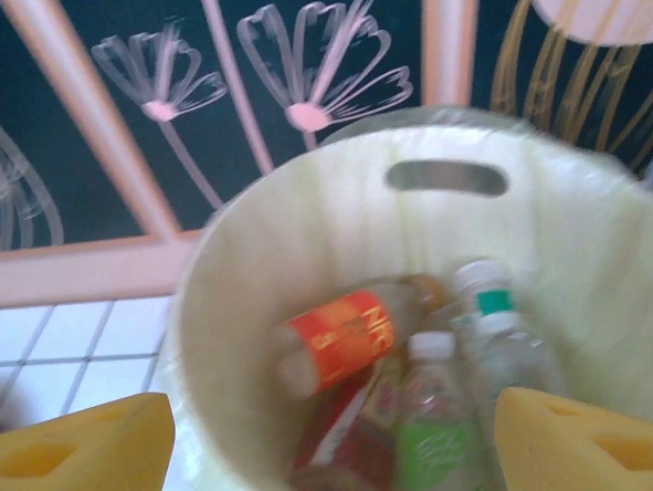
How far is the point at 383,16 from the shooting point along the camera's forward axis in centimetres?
37.5

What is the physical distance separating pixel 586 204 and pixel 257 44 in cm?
29.7

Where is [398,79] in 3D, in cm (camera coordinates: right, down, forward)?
(6.8, -15.7, 41.5)

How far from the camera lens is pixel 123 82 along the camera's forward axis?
41.7 centimetres

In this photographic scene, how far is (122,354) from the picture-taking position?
0.578m

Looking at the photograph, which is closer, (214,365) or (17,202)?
(214,365)

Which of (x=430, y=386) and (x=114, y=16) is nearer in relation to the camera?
(x=430, y=386)

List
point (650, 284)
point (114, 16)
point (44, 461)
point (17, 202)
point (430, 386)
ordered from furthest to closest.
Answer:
point (17, 202) > point (114, 16) > point (430, 386) > point (650, 284) > point (44, 461)

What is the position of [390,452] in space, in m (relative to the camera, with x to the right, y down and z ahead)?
(0.046, 0.148, 0.308)

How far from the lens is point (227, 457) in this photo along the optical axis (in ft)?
0.607

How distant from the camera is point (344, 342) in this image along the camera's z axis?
1.037ft

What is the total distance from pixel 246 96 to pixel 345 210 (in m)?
0.172

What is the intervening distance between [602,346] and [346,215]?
0.197 m

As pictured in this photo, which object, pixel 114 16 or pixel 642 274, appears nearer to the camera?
pixel 642 274

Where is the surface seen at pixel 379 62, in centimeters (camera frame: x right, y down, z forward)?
(4.9, -16.9, 40.4)

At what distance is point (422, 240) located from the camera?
36.9 centimetres

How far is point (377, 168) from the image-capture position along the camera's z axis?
0.329 m

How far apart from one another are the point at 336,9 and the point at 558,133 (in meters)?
0.262

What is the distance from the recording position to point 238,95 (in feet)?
1.401

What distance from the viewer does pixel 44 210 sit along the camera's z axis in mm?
535

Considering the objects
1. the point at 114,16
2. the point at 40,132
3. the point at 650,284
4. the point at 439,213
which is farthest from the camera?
the point at 40,132

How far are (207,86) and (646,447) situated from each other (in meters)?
0.431

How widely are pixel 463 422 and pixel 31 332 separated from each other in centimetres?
62.3
